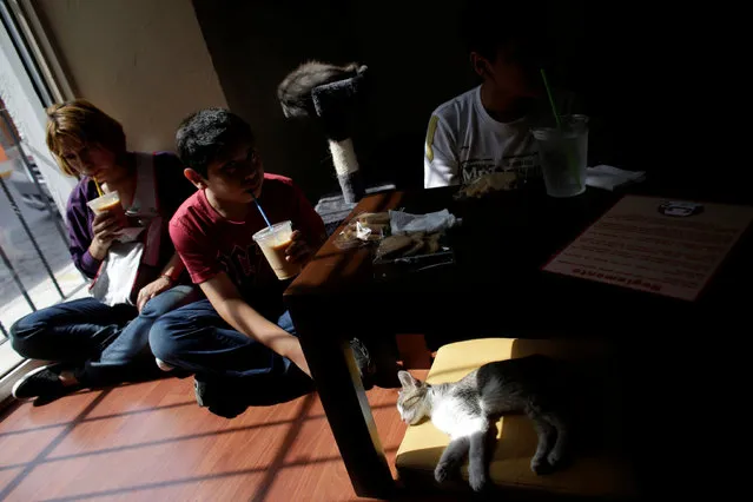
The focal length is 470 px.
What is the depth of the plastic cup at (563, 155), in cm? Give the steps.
Endpoints: (563, 116), (563, 197)
Physical size ≈ 18.3 cm
Size in pixels = 197 - 116 = 81 px
Depth = focal length · physical size / size in pixels = 470 · 18.3 / 81 = 106.2 cm
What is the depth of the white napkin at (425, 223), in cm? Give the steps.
Endpoints: (389, 222), (460, 220)
Physical size ≈ 16.1 cm
Size in pixels = √((460 - 389)² + (222 - 220)²) = 71 px
Depth = focal length · physical size / size in pixels = 470 · 16.1 / 71 = 106.6 cm
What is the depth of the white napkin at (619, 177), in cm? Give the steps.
Endpoints: (586, 169), (644, 179)
Physical size ≈ 14.5 cm
Size in pixels = √((644 - 586)² + (179 - 169)²) = 59 px
Depth = focal length · physical size / size in pixels = 470 · 14.5 / 59 = 115.5 cm
